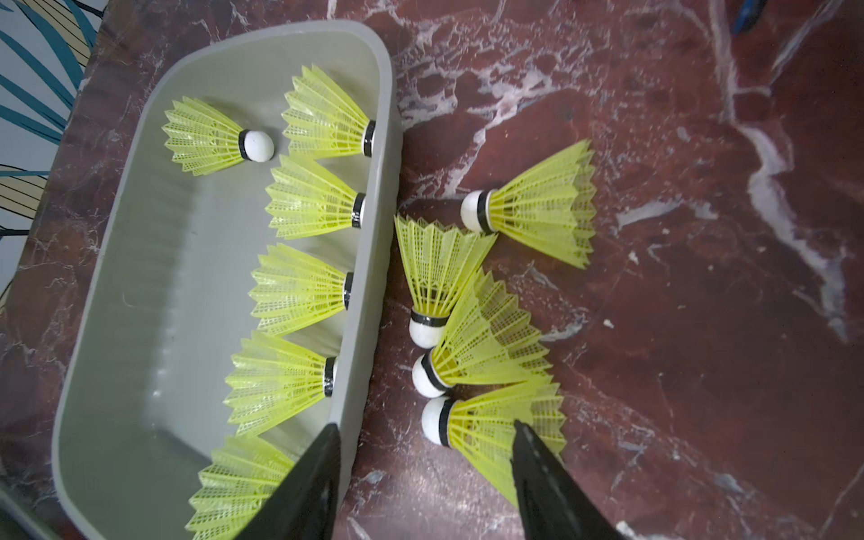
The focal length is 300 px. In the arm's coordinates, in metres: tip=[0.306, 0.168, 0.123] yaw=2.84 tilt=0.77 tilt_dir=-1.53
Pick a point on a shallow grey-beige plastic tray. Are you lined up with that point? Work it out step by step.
Shallow grey-beige plastic tray: at (142, 413)
Where the gripper would land, going straight down: (471, 400)
Error right in the picture ≈ -0.310 m
Error up in the picture ≈ -0.030 m
Picture right, in the arm's axes = (cos(yaw), sin(yaw)) = (cos(2.84), sin(2.84)) = (-0.955, 0.297)
Picture up, in the arm's axes = (-sin(yaw), cos(yaw)) = (-0.297, -0.955)
Move = error right * picture right + error up * picture up = -0.310 * (-0.955, 0.297) + (-0.030) * (-0.297, -0.955) = (0.305, -0.063) m
New position = tip + move = (0.306, 0.168) + (0.305, -0.063) = (0.611, 0.105) m
Length of the move = sqrt(0.305^2 + (-0.063)^2) = 0.311 m
Lined up (within 0.02 m)? 0.311 >= 0.02, so no
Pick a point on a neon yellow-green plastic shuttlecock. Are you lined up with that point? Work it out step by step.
Neon yellow-green plastic shuttlecock: at (328, 130)
Where the gripper would land, going straight down: (471, 400)
Error right in the picture ≈ -0.099 m
Error up in the picture ≈ 0.172 m
Picture right, in the arm's axes = (cos(yaw), sin(yaw)) = (cos(2.84), sin(2.84)) = (-0.955, 0.297)
Picture up, in the arm's axes = (-sin(yaw), cos(yaw)) = (-0.297, -0.955)
Move = error right * picture right + error up * picture up = -0.099 * (-0.955, 0.297) + 0.172 * (-0.297, -0.955) = (0.043, -0.194) m
New position = tip + move = (0.306, 0.168) + (0.043, -0.194) = (0.349, -0.026) m
Length of the move = sqrt(0.043^2 + (-0.194)^2) = 0.199 m
Lined up (within 0.02 m)? 0.199 >= 0.02, so no
